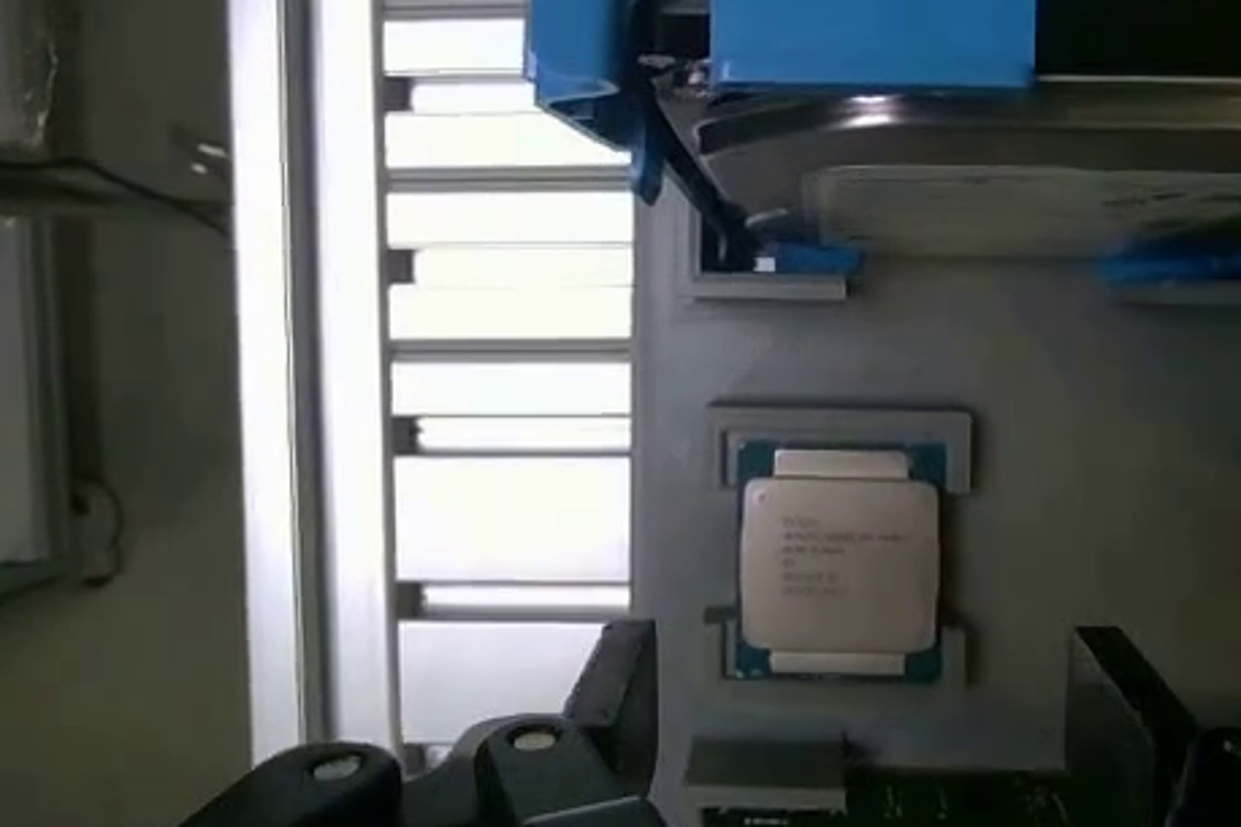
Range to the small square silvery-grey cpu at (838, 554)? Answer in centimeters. Roughly 22.6 cm.
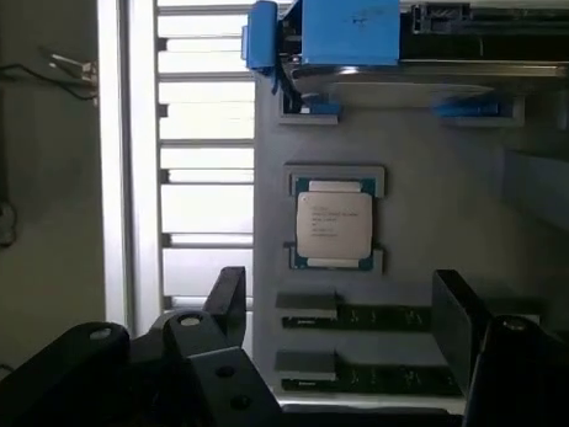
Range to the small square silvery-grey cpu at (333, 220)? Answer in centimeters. Roughly 27.0 cm.
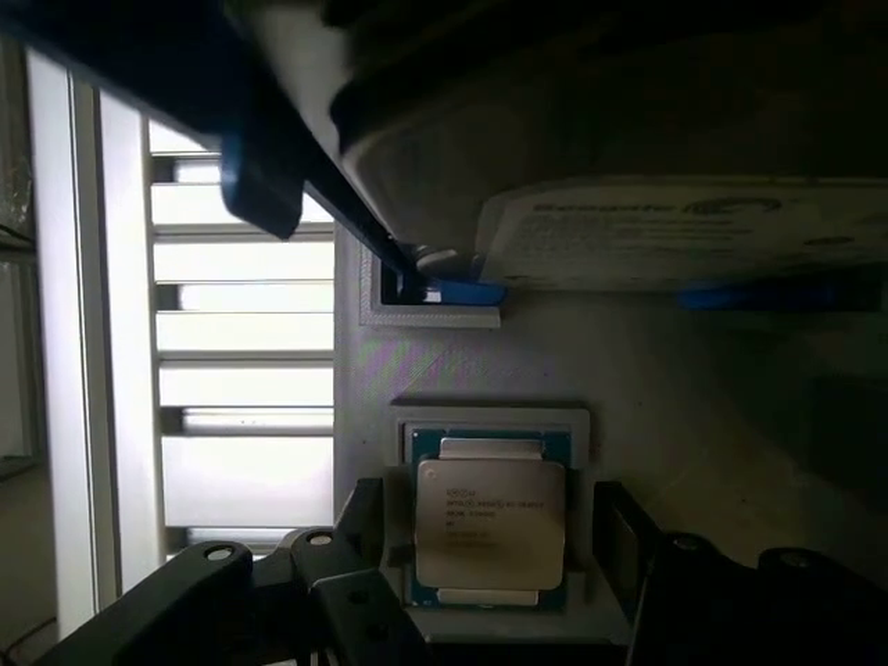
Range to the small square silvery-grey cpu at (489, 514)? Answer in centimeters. Roughly 15.2 cm.
